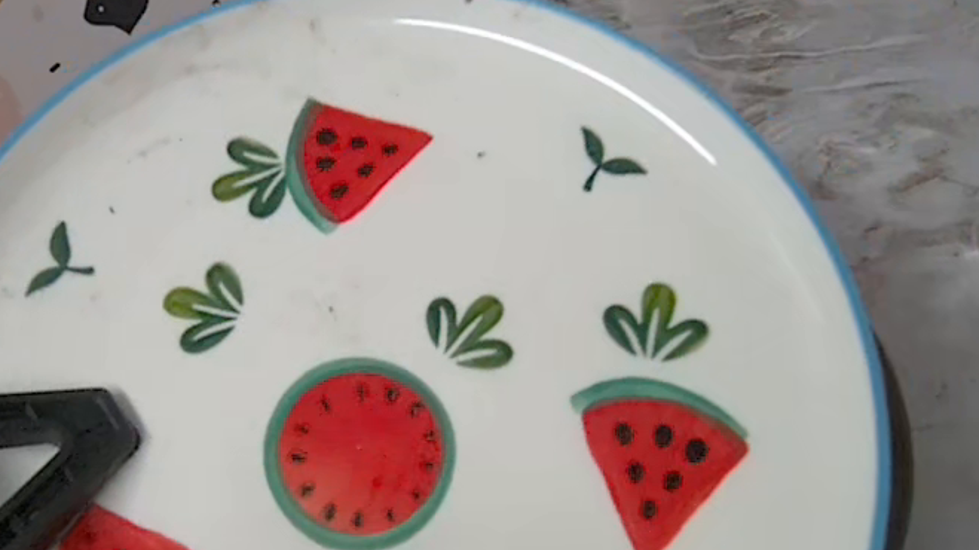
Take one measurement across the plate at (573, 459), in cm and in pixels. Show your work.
Actual span: about 16.3 cm
Edge pixels: (89, 515), (888, 424)
Span in the image = sqrt((888 - 89)^2 + (515 - 424)^2) = 804 px
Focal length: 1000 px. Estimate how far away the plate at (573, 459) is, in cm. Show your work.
Distance = focal length * actual span / span in the image = 1000 * 16.3 / 804 = 20.3 cm
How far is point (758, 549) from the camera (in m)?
0.194
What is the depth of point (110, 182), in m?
0.243
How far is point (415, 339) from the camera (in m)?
0.225
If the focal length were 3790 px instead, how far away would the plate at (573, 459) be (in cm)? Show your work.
Distance = focal length * actual span / span in the image = 3790 * 16.3 / 804 = 76.8 cm
